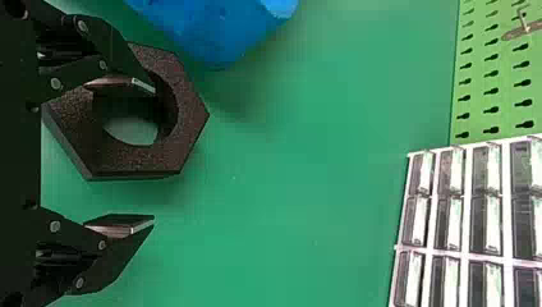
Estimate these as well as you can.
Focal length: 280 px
Depth of pixel (x=412, y=191) from the viewer? A rough figure will do. Don't use digits.
Answer:
Four hundred thirty millimetres.
how far is pixel (x=517, y=164) from pixel (x=380, y=147) in real life
A rough figure will do. Don't use digits.
Answer:
One hundred sixty-six millimetres.
What is the distance between the camera and pixel (x=306, y=287)? A rough figure will do. Don't use digits.
Answer:
Three hundred one millimetres.
Looking at this photo, what's the depth of pixel (x=380, y=147)? A rough figure will do. Don't use digits.
Answer:
Four hundred twenty-five millimetres.
What distance is pixel (x=171, y=157) from the camera at? A rough figure will do. Don't use digits.
Answer:
One hundred eighty-two millimetres.
What's the range from the camera to pixel (x=373, y=206)? A rough figure will do. Don't use digits.
Answer:
Three hundred ninety-seven millimetres.
What's the distance from my viewpoint to pixel (x=91, y=138)? A rough figure will do. Don't use digits.
Answer:
One hundred fifty-three millimetres.
